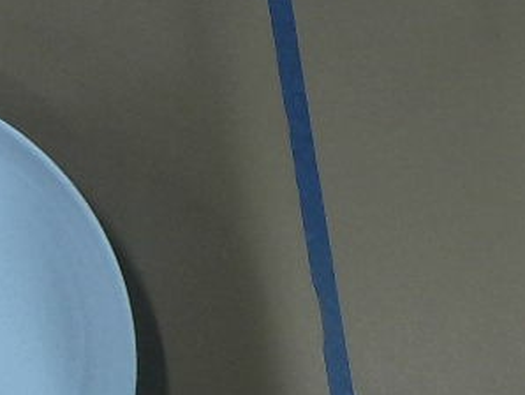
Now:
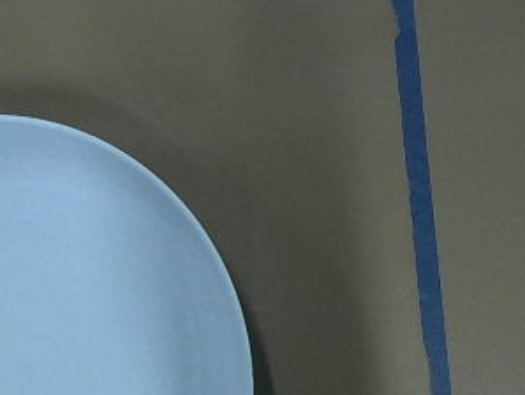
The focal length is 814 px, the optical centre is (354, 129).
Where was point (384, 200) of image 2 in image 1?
[264, 141]
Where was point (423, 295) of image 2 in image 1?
[310, 235]
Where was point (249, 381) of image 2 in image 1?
[131, 336]
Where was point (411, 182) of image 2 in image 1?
[290, 121]
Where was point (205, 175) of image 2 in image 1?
[75, 128]
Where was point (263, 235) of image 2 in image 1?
[141, 186]
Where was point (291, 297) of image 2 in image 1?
[174, 247]
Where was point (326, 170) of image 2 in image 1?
[202, 114]
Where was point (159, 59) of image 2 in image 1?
[16, 8]
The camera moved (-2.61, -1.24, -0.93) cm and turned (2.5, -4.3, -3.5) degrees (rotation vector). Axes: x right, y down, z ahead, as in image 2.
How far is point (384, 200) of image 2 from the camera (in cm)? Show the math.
Same point in image 1: (264, 141)
Lens distortion: small
Corrected for the turn = (264, 141) rotated by (-2.5, 4.3, 3.5) degrees = (324, 173)
Shift in x = 324 - 384 = -60 px
Pixels from centre = 324 - 354 = -30 px
Depth = (focal length * move right - pixels from centre * move ahead) / shift = (814 * (-2.61) - (-30) * (-0.93)) / (-60) = (-2124.54 - 27.9) / (-60) = -2152.44 / (-60) = 35.9 cm
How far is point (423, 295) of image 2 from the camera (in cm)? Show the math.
Same point in image 1: (310, 235)
Lens distortion: small
Corrected for the turn = (310, 235) rotated by (-2.5, 4.3, 3.5) degrees = (364, 270)
Shift in x = 364 - 423 = -59 px
Pixels from centre = 364 - 354 = 10 px
Depth = (focal length * move right - pixels from centre * move ahead) / shift = (814 * (-2.61) - 10 * (-0.93)) / (-59) = (-2124.54 - (-9.3)) / (-59) = -2115.24 / (-59) = 35.9 cm
